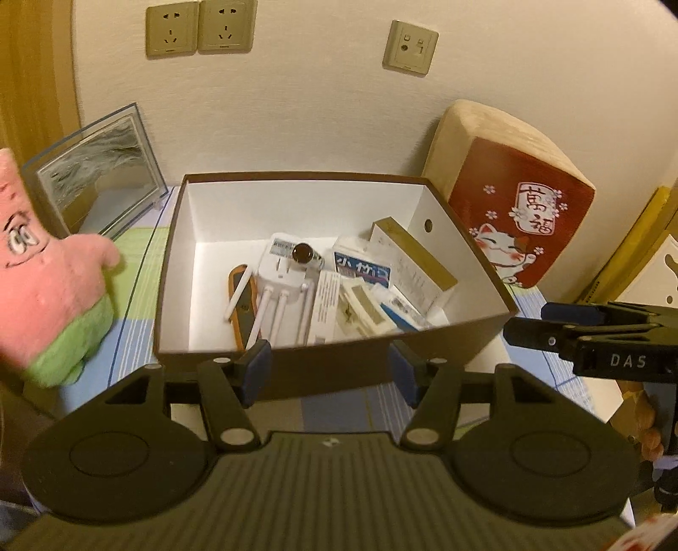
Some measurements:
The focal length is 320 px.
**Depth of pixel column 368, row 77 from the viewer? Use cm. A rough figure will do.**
The depth is 45 centimetres.

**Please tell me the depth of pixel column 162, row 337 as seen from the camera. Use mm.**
About 220 millimetres.

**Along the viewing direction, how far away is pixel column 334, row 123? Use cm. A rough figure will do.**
51 centimetres from the camera.

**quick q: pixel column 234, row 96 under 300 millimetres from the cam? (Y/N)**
N.

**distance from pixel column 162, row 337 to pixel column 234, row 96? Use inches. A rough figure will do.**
Somewhere around 15 inches.

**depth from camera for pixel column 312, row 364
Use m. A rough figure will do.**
0.25 metres or so.

